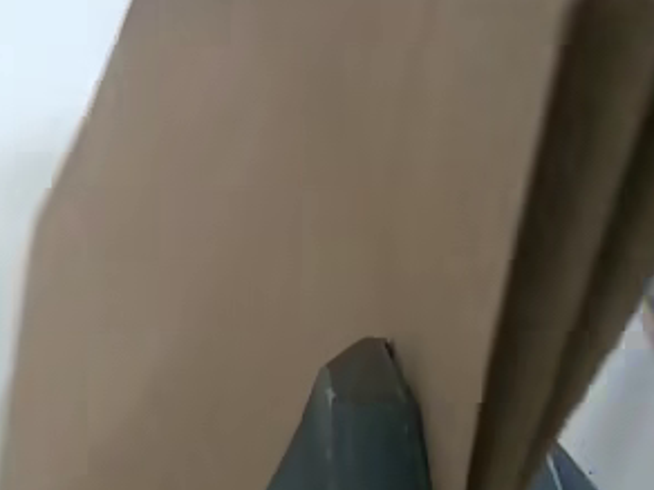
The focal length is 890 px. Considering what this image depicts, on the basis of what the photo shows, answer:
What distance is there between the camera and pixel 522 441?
66 mm

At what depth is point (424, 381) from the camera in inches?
3.03

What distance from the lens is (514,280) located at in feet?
0.212

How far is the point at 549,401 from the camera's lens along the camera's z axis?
66mm
